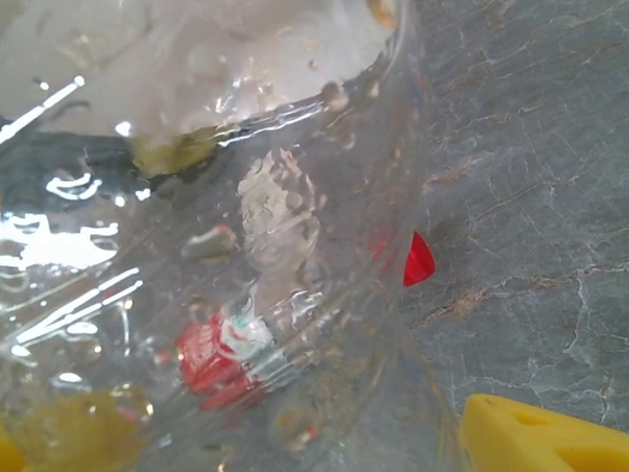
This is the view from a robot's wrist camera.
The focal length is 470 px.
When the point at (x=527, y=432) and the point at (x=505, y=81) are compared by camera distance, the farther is the point at (x=505, y=81).
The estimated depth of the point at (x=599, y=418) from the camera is 21 centimetres.
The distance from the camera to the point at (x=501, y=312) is 26 centimetres.
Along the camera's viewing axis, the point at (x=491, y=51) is 37 centimetres out.
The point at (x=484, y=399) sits 9 centimetres from the camera.
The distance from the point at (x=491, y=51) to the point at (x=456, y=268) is 19 centimetres.
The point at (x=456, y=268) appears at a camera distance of 29 centimetres.
